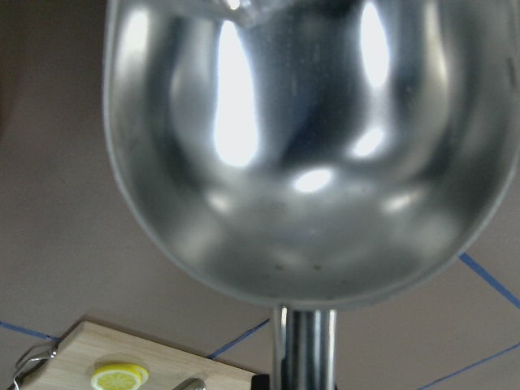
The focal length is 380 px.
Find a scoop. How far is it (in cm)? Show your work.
Pixel: (313, 154)
Edges: (124, 195), (502, 195)
Apparent size = 502 - 124 = 378 px
True size ~ 12.6 cm
Depth = focal length * true size / apparent size = 380 * 12.6 / 378 = 12.7 cm
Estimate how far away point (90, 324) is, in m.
0.43
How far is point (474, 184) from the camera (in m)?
0.12
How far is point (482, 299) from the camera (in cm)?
49.9
